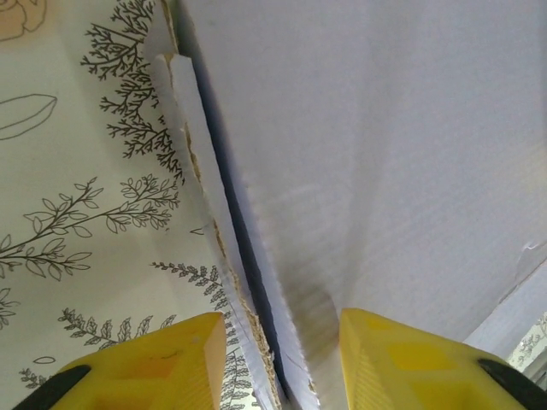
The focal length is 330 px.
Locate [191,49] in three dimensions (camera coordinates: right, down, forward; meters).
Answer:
(-0.025, -0.045, 0.095)

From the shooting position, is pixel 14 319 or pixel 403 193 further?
pixel 403 193

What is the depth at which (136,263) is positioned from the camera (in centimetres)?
10.6

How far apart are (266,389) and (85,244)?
9.1 centimetres

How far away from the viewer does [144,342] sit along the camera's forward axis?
0.07 meters

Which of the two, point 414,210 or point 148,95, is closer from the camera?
point 148,95

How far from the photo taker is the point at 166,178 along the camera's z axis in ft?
0.35

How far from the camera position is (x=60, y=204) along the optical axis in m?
0.09

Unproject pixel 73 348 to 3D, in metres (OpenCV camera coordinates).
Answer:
(-0.063, 0.044, 0.102)

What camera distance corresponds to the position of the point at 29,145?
0.09 m

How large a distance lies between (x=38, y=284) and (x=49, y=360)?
0.03 m

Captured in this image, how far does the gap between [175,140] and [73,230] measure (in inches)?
1.55

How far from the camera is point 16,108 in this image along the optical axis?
8.3cm

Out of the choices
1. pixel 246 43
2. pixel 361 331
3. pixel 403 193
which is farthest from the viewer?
pixel 403 193

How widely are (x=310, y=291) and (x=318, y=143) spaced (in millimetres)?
50

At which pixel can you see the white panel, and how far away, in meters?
(385, 128), 0.129 meters

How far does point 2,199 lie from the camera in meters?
0.09

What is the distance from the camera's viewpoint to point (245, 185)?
3.90 inches
